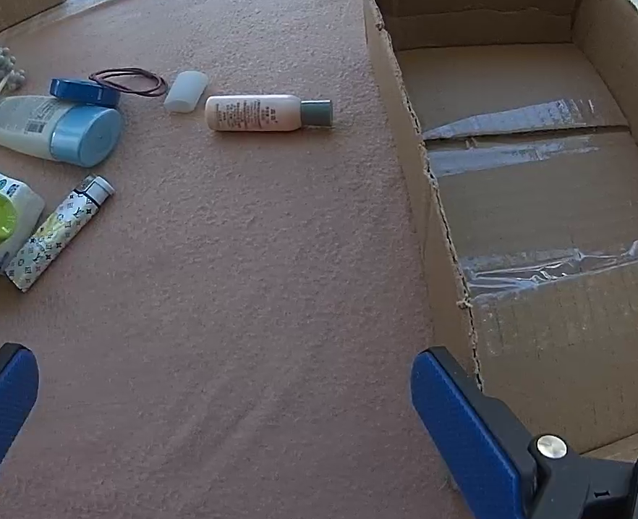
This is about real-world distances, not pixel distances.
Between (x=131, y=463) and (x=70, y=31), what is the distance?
38.4 centimetres

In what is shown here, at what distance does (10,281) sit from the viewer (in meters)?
0.219

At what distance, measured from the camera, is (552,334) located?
180 millimetres

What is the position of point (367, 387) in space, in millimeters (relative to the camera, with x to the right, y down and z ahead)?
(22, 54, 183)

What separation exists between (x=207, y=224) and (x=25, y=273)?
110mm

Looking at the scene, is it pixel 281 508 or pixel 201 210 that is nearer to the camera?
pixel 281 508

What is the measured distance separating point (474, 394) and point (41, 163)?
0.296m

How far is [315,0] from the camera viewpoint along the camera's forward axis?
30.5 centimetres

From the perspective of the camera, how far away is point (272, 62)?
276mm

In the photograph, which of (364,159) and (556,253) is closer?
(556,253)

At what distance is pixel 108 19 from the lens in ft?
1.099

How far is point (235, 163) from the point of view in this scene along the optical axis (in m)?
0.241

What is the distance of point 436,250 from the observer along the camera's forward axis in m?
0.158

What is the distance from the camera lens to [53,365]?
19.5cm

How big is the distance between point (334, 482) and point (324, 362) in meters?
0.052

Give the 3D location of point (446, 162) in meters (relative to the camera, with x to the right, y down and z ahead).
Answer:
(0.068, -0.048, 0.223)

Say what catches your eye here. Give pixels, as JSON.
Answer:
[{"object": "box", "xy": [401, 123]}]

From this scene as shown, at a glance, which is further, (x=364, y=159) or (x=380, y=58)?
(x=364, y=159)
